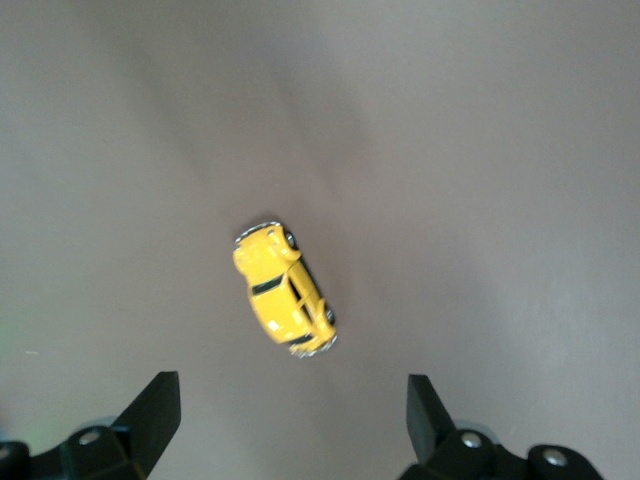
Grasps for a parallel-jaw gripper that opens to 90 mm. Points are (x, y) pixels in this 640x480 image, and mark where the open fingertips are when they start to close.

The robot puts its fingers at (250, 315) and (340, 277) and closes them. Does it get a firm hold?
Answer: Yes

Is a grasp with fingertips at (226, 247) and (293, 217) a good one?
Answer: No

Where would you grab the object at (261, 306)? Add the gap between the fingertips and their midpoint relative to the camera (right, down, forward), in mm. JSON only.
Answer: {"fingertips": [[245, 302], [335, 269]], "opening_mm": 82, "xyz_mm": [-27, 35, 303]}

